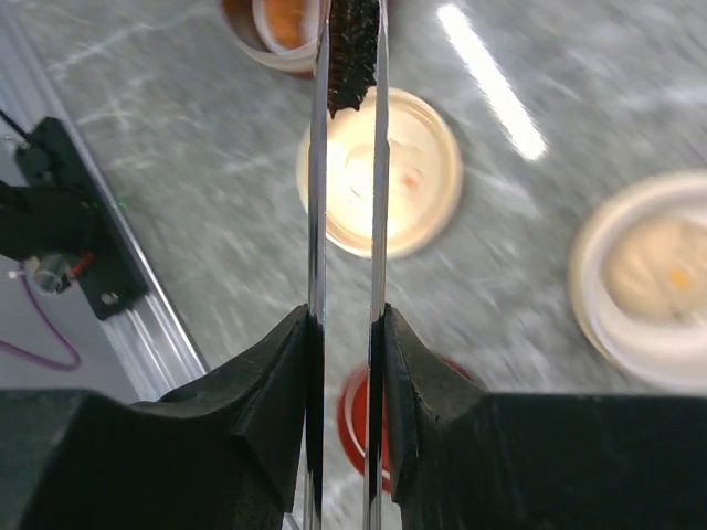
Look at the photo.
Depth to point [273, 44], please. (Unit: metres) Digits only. 0.310
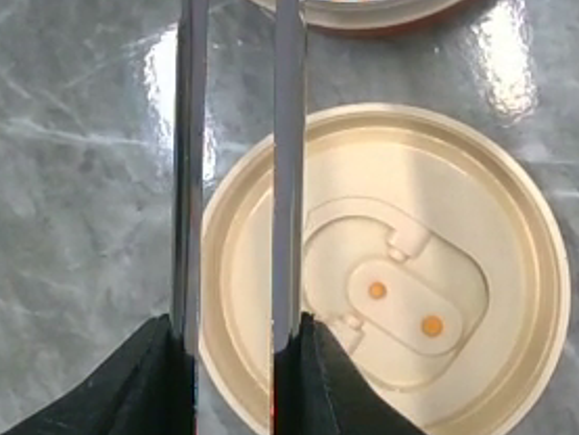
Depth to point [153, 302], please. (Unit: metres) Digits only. 0.286
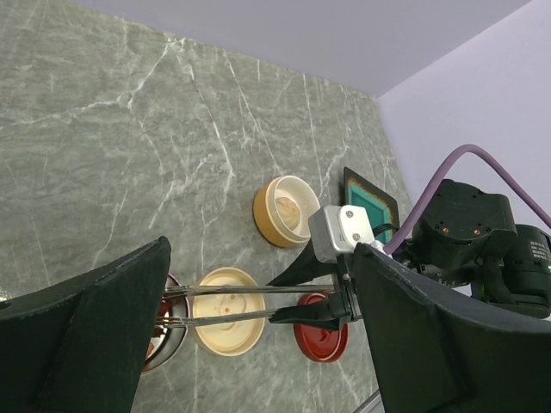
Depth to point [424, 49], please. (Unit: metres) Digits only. 0.883
